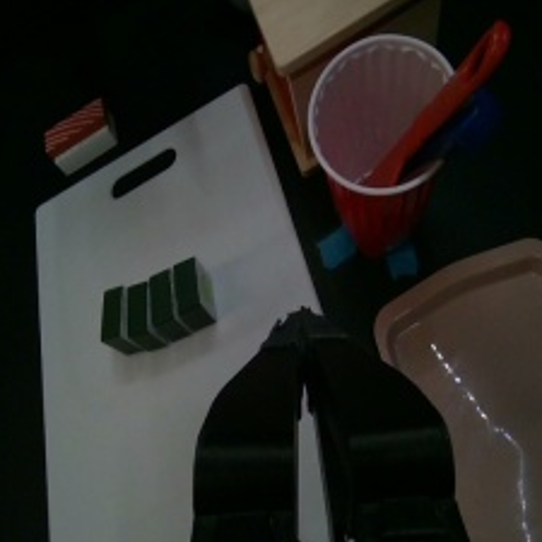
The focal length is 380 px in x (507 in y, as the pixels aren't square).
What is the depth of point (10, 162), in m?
0.51
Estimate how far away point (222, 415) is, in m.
0.08
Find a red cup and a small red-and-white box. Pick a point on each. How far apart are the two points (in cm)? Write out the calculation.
Red cup: at (389, 121), depth ≈ 31.7 cm
Small red-and-white box: at (80, 136), depth ≈ 44.1 cm
Gap in the image plane ≈ 32.7 cm
Depth gap = 44.1 − 31.7 = 12.4 cm
Total distance = √(gap in the image plane² + depth gap²) = √(32.7² + 12.4²) = 35.0 cm
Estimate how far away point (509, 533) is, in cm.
25.8
